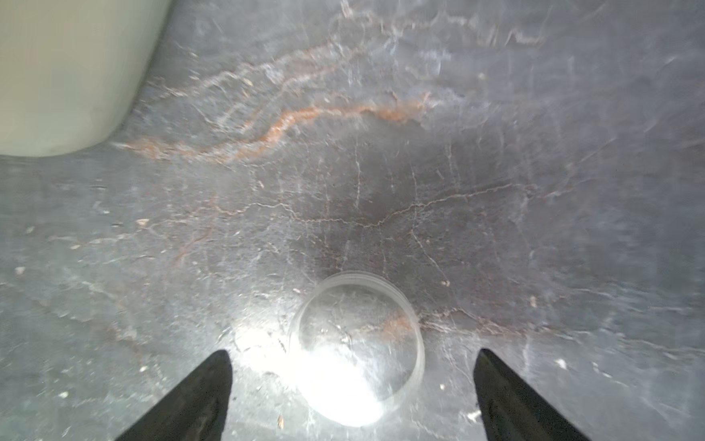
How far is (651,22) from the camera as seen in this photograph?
118mm

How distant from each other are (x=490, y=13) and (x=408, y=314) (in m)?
0.14

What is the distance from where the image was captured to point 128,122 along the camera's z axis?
154 mm

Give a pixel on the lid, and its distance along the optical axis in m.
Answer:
[350, 314], 0.141 m

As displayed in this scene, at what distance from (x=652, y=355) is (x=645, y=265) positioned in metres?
0.04

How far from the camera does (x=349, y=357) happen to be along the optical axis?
0.464 feet

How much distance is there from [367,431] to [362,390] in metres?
0.02

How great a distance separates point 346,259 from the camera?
0.459 ft

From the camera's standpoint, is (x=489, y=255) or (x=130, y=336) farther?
(x=130, y=336)

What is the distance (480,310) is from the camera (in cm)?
13.2

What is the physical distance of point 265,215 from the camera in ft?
0.48

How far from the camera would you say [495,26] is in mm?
127

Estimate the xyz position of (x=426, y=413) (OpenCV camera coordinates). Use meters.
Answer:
(0.038, 0.091, 0.138)

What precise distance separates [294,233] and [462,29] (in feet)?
0.41

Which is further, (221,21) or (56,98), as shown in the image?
(221,21)

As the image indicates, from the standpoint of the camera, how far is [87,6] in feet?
0.37

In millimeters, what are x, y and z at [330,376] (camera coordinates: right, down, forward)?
(-11, 77, 143)
